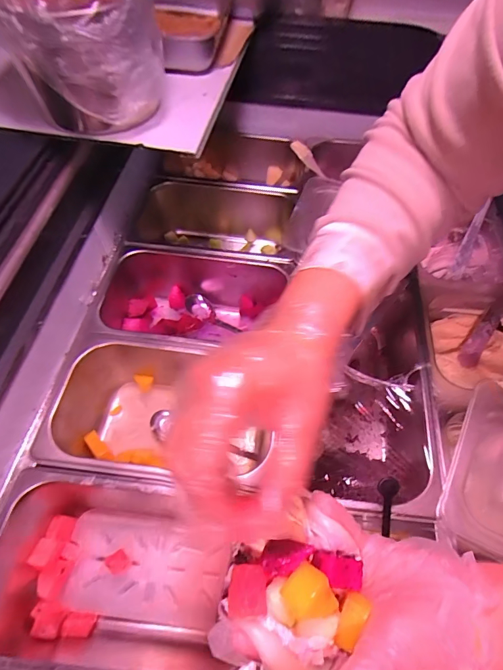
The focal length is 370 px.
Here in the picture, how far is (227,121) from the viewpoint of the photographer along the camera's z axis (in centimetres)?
70.5

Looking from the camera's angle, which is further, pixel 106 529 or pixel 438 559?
pixel 106 529

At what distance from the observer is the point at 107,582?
39.6cm

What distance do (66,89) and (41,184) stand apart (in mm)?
99

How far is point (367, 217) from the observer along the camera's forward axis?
0.273m

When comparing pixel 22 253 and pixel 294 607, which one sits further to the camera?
pixel 22 253

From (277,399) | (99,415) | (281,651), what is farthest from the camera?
(99,415)

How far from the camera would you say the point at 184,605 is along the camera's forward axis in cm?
38.1

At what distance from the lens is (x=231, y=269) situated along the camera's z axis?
56.0cm

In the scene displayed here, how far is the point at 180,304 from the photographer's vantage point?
1.946ft

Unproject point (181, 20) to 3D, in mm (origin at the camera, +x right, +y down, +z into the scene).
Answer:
(-97, -446, 569)

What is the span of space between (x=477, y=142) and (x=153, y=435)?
0.447 meters

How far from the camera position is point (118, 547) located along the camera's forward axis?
415 mm

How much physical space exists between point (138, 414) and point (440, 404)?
0.391m

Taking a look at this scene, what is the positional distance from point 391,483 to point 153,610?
0.285 metres

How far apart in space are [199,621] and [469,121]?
499 millimetres

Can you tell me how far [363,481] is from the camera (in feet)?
1.398

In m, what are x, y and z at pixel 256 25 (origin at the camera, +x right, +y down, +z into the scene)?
(0.011, -0.484, 0.621)

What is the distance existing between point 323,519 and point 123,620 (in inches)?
11.20

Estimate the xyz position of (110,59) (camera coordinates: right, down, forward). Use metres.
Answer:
(-0.117, -0.228, 0.334)

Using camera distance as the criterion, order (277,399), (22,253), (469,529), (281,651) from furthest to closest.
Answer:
(22,253) > (469,529) > (281,651) > (277,399)

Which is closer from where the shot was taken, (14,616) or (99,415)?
(14,616)

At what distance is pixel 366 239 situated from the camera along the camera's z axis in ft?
0.867
